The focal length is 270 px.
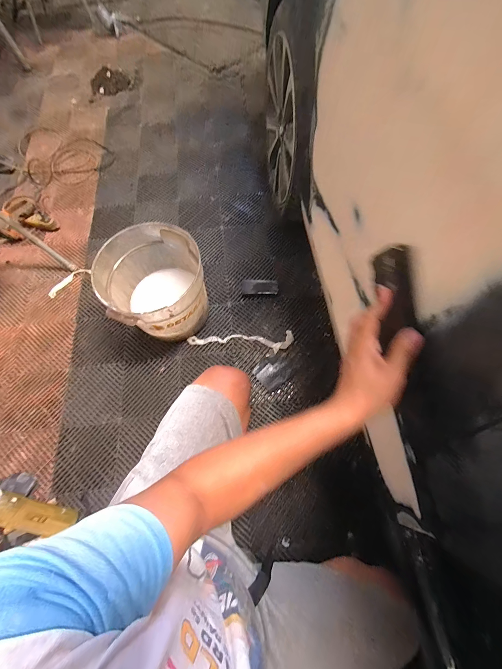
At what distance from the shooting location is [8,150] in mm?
1344

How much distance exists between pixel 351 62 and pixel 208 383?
0.61 meters

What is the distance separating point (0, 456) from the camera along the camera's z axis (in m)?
0.84

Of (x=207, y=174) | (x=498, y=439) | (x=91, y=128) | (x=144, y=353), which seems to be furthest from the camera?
(x=91, y=128)

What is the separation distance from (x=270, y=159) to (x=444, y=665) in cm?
155.9

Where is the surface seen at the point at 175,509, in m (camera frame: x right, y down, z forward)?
(-0.077, 0.179, 0.273)

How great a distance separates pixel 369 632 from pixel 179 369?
2.555 ft

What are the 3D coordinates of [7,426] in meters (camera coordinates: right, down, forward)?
(-0.805, 0.305, 0.879)

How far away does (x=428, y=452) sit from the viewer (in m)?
0.36

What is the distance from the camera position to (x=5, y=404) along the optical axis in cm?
90.7

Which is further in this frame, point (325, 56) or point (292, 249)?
point (292, 249)

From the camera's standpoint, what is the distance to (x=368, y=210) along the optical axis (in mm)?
428

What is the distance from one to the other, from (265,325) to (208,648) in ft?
2.81

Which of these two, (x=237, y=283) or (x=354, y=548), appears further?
(x=237, y=283)

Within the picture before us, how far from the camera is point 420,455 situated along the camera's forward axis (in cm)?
39.1

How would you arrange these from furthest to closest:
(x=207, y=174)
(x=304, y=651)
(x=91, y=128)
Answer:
(x=91, y=128), (x=207, y=174), (x=304, y=651)

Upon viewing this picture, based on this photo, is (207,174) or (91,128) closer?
(207,174)

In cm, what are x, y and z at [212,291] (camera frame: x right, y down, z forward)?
(-15.8, -17.6, 107.8)

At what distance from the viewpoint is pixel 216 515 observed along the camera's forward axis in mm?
318

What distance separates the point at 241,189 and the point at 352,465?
1264 millimetres

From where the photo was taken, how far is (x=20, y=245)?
3.896 feet

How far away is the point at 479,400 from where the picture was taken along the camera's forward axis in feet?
0.88

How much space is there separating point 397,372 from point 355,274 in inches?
9.87
